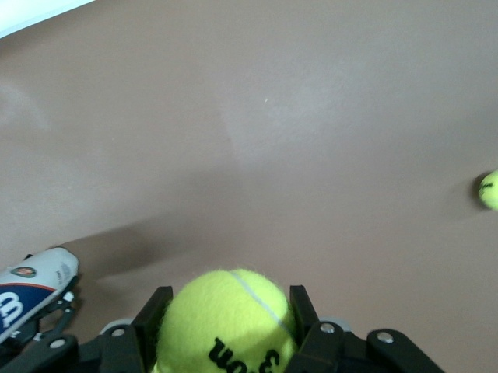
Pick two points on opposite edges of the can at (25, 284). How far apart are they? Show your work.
Real span ≈ 7.2 cm
Endpoints: (11, 266), (43, 307)
Span in the image = √((43 - 11)² + (307 - 266)²) = 52 px
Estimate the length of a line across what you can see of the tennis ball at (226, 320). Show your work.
Real span ≈ 5.7 cm
Endpoints: (161, 320), (295, 320)
Span in the image = 295 - 161 = 134 px
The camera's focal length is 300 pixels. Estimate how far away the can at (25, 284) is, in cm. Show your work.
Distance from the camera = focal length · real span / span in the image = 300 · 7.2 / 52 = 41.5 cm
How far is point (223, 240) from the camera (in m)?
0.53
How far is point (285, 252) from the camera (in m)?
0.54
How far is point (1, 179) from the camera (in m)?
0.50
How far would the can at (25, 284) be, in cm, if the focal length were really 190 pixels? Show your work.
Distance from the camera = focal length · real span / span in the image = 190 · 7.2 / 52 = 26.3 cm
